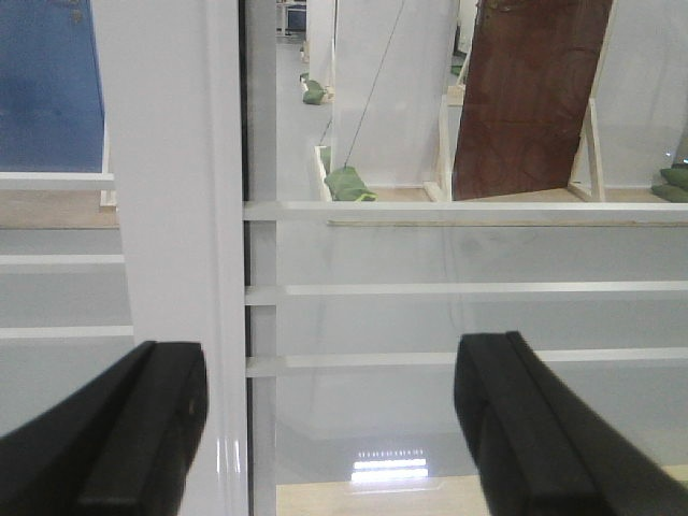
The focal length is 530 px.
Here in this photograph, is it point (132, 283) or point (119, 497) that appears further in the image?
point (132, 283)

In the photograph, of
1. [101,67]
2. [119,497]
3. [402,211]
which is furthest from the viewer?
[402,211]

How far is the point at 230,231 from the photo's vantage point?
1.159 feet

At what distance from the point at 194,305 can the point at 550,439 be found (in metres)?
0.32

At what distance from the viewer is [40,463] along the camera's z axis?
7.1 centimetres

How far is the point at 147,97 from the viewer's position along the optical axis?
310mm

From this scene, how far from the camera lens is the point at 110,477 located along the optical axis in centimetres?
7.6

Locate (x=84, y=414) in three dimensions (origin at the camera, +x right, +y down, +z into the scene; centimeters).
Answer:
(-3.8, 2.8, 8.4)

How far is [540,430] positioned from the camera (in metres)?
0.08

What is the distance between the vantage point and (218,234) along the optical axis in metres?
0.35

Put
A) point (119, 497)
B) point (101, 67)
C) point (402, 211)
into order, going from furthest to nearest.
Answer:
point (402, 211) → point (101, 67) → point (119, 497)

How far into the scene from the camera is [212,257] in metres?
0.36

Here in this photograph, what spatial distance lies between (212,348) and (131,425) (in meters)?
0.30

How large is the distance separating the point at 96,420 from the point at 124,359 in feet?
0.08

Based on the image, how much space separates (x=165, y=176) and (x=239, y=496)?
278 millimetres

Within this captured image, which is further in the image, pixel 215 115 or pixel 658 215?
pixel 658 215

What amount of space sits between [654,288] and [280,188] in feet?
0.94

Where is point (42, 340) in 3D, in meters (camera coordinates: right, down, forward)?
(-0.214, 0.078, 0.404)

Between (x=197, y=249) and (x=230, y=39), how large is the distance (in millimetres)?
137

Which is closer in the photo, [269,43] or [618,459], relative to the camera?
[618,459]

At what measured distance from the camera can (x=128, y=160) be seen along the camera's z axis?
12.88 inches

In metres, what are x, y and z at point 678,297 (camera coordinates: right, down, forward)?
(0.262, 0.045, 0.399)

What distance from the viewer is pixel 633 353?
1.387 feet
